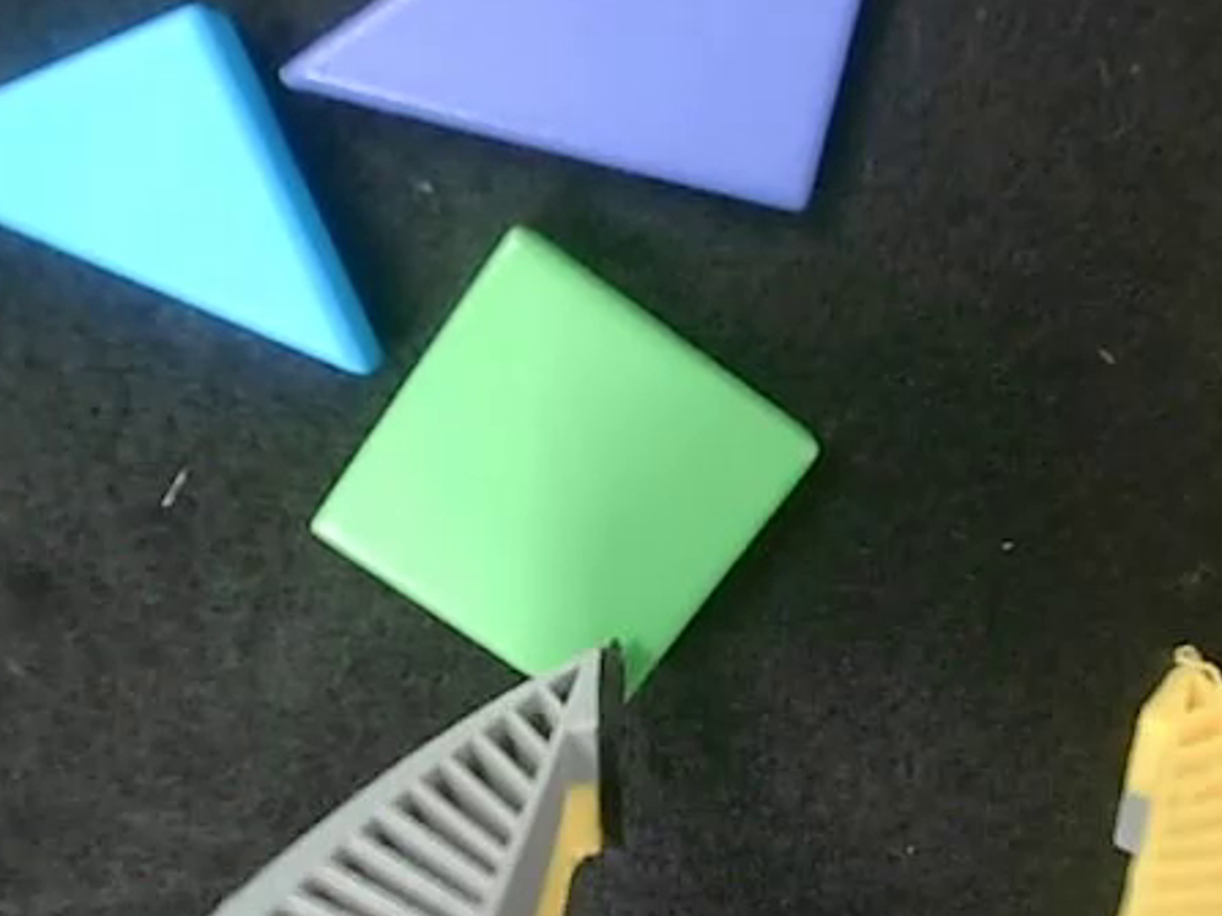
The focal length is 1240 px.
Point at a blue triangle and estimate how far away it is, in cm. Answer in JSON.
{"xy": [157, 176], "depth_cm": 10.8}
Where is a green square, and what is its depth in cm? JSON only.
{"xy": [559, 463], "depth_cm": 11.6}
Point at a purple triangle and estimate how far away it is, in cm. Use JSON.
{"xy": [646, 12], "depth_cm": 10.5}
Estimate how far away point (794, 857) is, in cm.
13.8
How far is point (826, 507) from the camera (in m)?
0.126
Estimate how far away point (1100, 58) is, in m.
0.113
